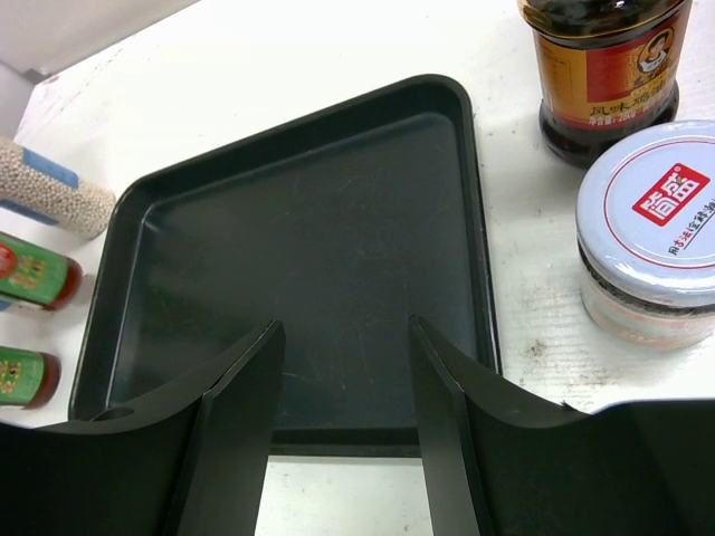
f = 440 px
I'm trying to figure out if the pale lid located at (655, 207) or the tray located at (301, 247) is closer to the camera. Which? Of the pale lid located at (655, 207) and the tray located at (301, 247), the shallower in depth is the pale lid.
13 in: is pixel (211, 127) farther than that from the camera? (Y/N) Y.
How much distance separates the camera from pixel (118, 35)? From where the picture was taken, pixel (118, 35) is about 60.5 cm away.
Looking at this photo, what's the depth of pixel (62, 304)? The camera is separated from pixel (62, 304) by 39.3 cm.
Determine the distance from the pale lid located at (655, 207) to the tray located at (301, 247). A string stretched from the pale lid located at (655, 207) to the tray located at (301, 247) would measure 23.2 cm.
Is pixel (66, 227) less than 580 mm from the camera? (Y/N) Y.
